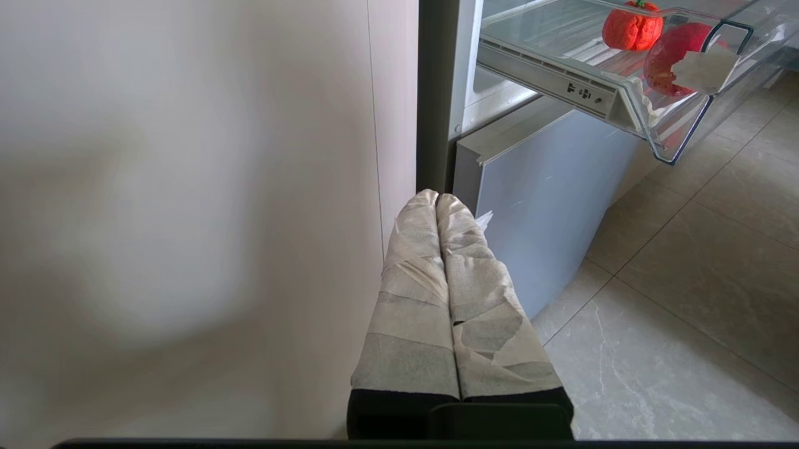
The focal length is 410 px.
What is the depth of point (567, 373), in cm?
115.7
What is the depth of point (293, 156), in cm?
41.8
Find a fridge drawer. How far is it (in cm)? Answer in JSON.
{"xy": [537, 53], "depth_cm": 46.6}
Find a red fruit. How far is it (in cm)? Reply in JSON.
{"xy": [681, 41], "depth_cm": 49.6}
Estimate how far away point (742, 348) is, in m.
1.21
